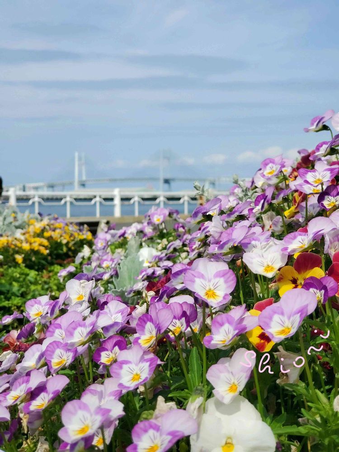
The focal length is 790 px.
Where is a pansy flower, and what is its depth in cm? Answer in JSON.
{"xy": [287, 314], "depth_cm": 55.8}
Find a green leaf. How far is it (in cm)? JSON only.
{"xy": [195, 367], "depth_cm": 61.0}
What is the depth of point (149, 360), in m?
0.59
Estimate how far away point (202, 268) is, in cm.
63.0
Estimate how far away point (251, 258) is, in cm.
65.1
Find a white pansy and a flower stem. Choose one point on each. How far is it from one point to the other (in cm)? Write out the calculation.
White pansy: at (265, 260), depth ~ 65.4 cm
Flower stem: at (203, 345), depth ~ 63.0 cm
Difference across the image ~ 8.4 cm
Depth difference = 65.4 - 63.0 = 2.4 cm
Straight-line distance = sqrt(difference across the image**2 + depth difference**2) = sqrt(8.4**2 + 2.4**2) = 8.7 cm
